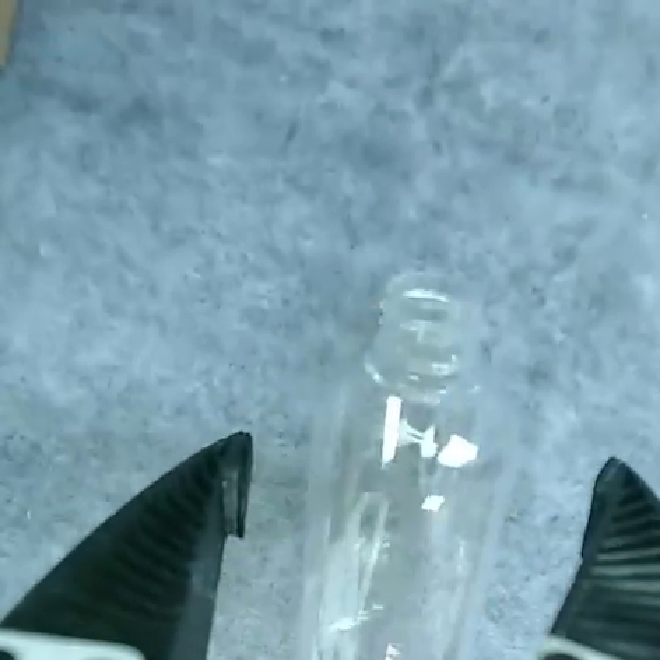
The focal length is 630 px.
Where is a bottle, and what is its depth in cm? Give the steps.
Pixel: (409, 492)
Endpoints: (309, 468), (512, 480)
Size in pixels = √((512 - 309)² + (480 - 468)²) = 203 px
Physical size ≈ 5.0 cm
Depth = focal length × physical size / size in pixels = 630 × 5.0 / 203 = 15.5 cm
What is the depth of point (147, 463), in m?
0.159
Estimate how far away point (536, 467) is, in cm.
15.2
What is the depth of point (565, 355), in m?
0.139
